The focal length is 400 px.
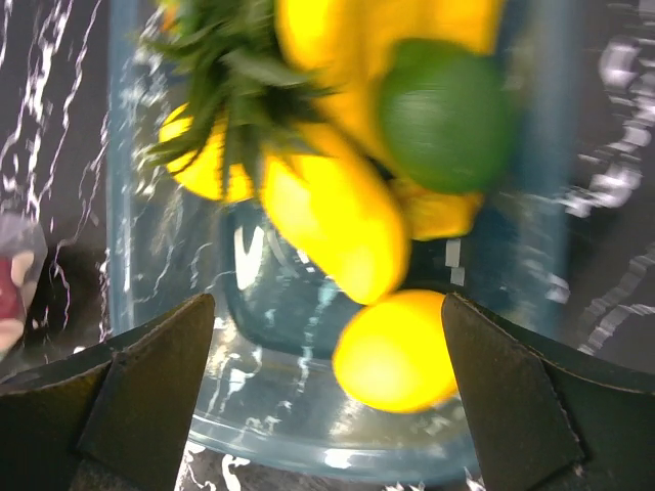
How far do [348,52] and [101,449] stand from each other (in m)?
0.180

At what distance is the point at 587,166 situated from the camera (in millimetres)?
251

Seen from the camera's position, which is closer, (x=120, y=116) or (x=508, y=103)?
(x=508, y=103)

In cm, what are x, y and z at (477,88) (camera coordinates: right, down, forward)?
(6.8, -7.6, 18.6)

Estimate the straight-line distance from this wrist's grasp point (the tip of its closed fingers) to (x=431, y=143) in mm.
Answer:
97

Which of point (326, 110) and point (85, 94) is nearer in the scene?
point (326, 110)

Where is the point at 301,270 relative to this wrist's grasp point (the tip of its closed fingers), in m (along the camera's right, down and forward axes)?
(-0.021, -0.004, 0.153)

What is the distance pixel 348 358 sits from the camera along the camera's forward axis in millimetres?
238

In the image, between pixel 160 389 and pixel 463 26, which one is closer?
pixel 160 389

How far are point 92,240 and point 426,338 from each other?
297mm

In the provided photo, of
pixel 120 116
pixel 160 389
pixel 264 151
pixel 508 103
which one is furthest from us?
pixel 120 116

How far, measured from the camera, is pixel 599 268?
252mm

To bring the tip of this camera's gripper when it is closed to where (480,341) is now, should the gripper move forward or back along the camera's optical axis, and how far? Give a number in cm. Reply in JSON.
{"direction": "back", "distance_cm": 3.7}

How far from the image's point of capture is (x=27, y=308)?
33.9 centimetres

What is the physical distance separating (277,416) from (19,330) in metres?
0.226

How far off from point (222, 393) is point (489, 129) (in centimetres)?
27.4

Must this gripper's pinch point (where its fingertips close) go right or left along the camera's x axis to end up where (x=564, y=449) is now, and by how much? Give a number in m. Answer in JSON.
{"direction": "right", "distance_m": 0.044}

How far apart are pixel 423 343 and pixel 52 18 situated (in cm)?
41.0

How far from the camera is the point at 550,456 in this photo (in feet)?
0.252

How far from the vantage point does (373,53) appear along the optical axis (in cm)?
20.1

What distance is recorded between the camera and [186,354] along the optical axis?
4.75 inches

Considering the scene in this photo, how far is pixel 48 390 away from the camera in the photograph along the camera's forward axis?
64 millimetres

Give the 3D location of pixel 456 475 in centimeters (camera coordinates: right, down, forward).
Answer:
(8.9, 15.9, 28.1)

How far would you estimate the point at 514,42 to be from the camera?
258 mm

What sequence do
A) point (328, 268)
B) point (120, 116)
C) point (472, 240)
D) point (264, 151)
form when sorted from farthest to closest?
1. point (120, 116)
2. point (472, 240)
3. point (328, 268)
4. point (264, 151)

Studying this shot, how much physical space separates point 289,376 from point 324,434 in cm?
5.1

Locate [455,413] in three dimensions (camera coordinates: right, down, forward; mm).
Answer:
(87, 115, 278)
